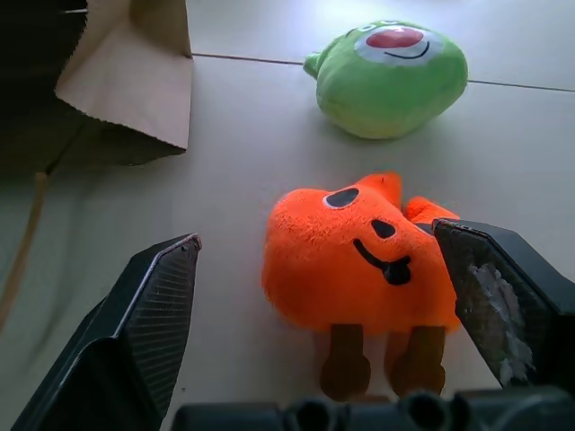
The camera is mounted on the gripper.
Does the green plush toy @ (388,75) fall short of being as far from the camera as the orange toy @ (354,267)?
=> no
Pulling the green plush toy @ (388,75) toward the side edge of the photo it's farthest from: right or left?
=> left
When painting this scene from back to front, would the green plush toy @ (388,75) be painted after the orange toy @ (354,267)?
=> no
